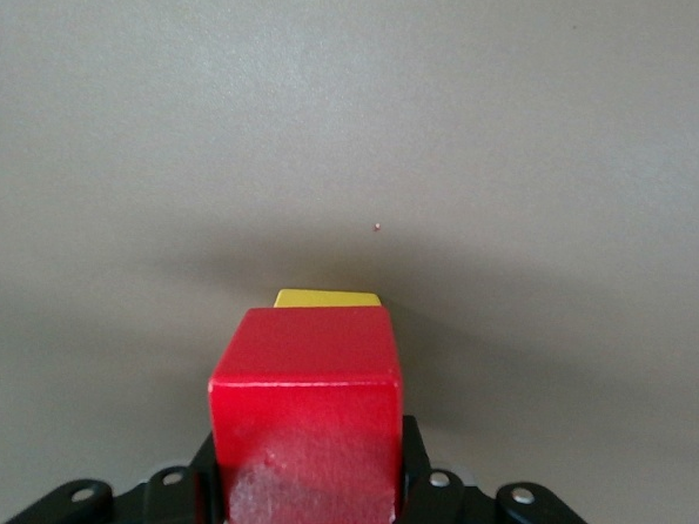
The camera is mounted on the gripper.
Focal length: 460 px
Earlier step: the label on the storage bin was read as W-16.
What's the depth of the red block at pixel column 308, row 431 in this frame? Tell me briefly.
Depth: 11.8cm.
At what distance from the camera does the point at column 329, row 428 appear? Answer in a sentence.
That's 11.8cm.
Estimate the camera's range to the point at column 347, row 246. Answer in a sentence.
The point at column 347, row 246 sits about 22.7cm away.
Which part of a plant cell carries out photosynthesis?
The chloroplast
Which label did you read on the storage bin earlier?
The label on the storage bin was W-16.
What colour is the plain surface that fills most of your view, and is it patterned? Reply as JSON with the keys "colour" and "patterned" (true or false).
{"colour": "grey", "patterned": false}
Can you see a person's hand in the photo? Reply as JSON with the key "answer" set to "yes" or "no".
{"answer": "no"}
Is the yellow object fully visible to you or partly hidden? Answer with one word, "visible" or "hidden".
Hidden
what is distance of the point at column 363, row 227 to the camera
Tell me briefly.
About 22.5cm.
